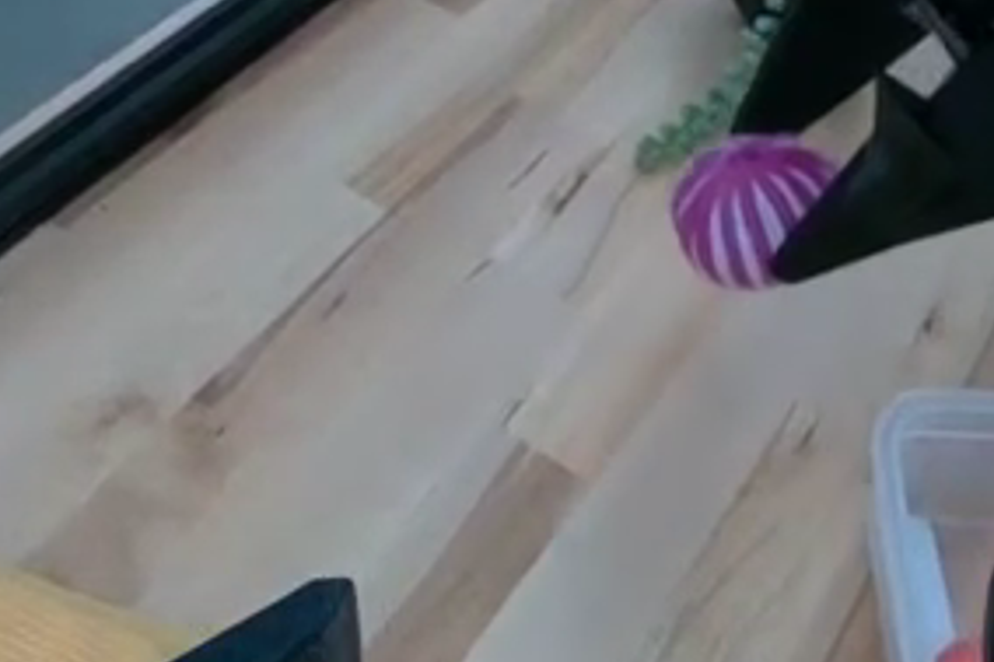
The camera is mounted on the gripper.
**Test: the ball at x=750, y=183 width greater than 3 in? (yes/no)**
No.

